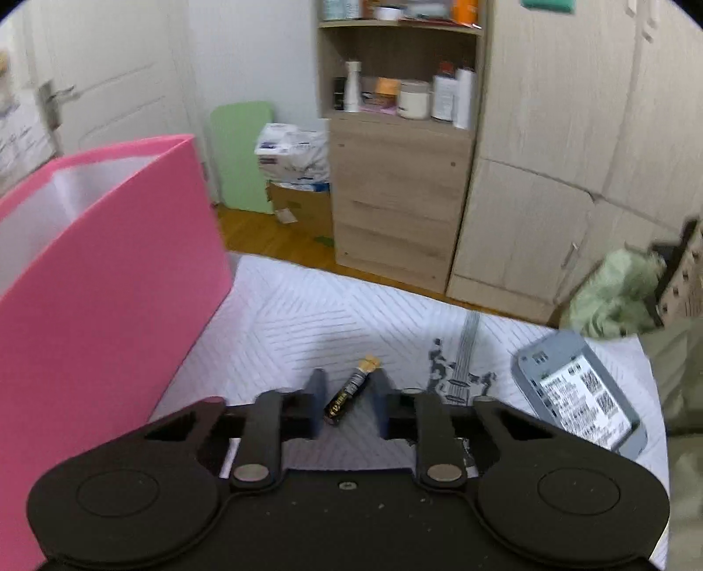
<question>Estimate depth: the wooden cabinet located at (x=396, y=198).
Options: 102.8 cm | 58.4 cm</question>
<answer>102.8 cm</answer>
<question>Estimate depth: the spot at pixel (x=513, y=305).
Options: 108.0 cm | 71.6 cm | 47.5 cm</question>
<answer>108.0 cm</answer>
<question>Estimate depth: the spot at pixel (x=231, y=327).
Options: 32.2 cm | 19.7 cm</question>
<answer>19.7 cm</answer>
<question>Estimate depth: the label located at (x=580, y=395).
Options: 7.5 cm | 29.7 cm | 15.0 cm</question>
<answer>15.0 cm</answer>
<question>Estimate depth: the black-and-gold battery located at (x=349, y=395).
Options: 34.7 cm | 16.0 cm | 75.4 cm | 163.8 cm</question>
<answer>16.0 cm</answer>
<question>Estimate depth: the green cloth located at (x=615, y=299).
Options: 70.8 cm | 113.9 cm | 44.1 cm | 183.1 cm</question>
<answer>70.8 cm</answer>
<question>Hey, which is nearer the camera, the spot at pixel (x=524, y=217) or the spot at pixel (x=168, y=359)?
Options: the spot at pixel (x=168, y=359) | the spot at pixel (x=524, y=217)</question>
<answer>the spot at pixel (x=168, y=359)</answer>
